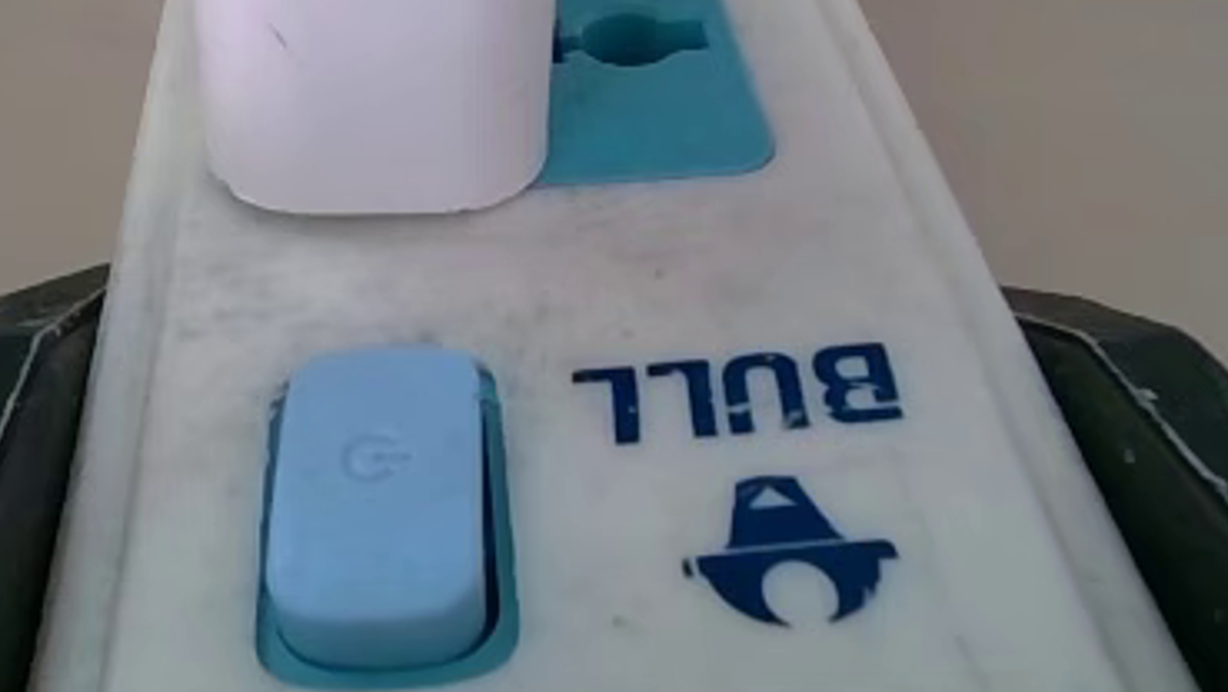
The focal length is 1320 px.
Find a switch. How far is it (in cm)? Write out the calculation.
Location: (374, 500)
Edges: (376, 347), (376, 670)
Size in pixels = 670 − 347 = 323 px
Real size ≈ 1.7 cm
Distance from the camera = focal length × real size ÷ size in pixels = 1320 × 1.7 ÷ 323 = 6.9 cm
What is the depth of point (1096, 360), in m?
0.078
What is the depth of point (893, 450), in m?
0.071
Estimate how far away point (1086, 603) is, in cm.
6.4
